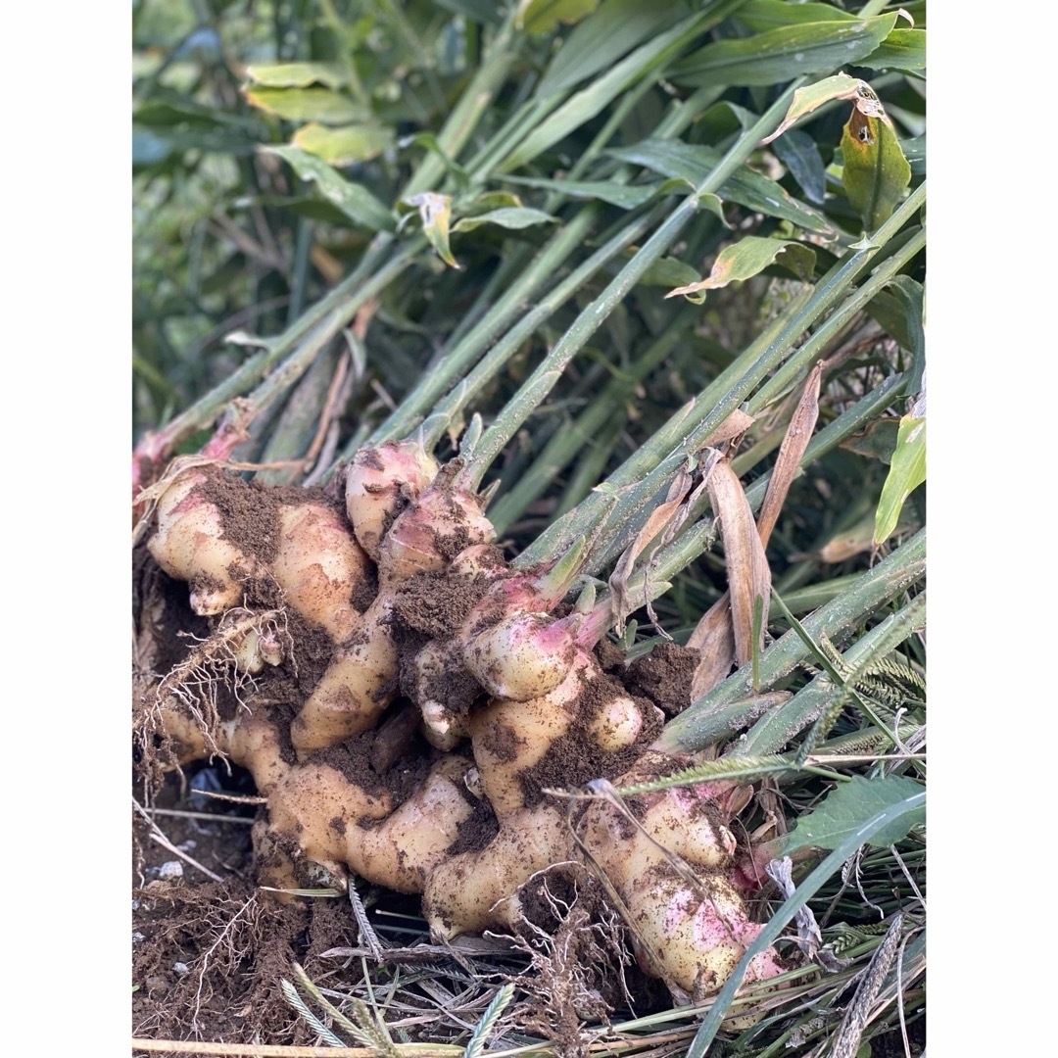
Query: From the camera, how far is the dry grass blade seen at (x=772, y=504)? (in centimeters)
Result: 71.6
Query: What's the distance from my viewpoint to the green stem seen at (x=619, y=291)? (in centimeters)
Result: 77.4
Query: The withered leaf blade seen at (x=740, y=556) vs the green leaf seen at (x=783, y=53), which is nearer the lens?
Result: withered leaf blade
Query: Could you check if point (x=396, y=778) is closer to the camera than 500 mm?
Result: no
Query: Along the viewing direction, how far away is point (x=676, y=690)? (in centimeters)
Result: 69.3
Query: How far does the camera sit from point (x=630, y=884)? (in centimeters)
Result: 65.8
